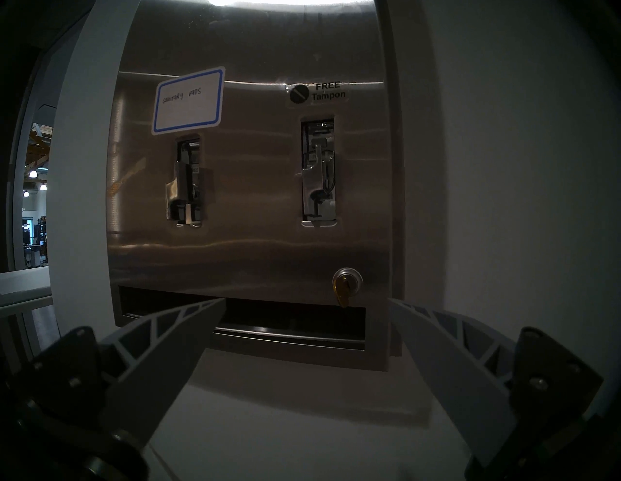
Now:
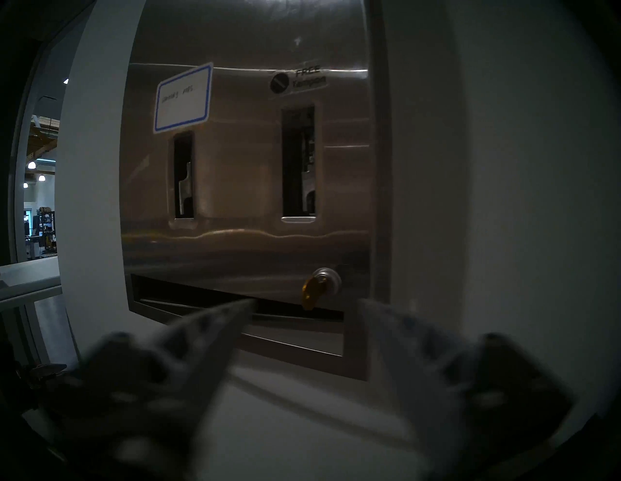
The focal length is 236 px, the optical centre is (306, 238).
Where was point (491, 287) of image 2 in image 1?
[512, 298]
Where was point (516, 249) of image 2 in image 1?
[536, 256]
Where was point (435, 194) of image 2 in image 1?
[451, 198]
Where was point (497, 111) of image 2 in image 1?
[511, 110]
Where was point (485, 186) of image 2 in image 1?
[503, 189]
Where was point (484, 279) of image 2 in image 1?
[505, 290]
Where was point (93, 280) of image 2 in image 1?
[83, 292]
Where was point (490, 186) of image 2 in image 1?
[508, 189]
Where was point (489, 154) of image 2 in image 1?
[506, 155]
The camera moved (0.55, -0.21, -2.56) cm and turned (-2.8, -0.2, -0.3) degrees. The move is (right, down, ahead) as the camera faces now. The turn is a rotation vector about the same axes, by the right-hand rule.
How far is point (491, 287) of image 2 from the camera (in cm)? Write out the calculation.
Match in image 1: (512, 298)
Lens distortion: too large to triangulate
Depth ≈ 24.0 cm
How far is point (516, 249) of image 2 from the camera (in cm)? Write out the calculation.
Match in image 1: (536, 256)
Lens distortion: too large to triangulate
Depth ≈ 23.1 cm
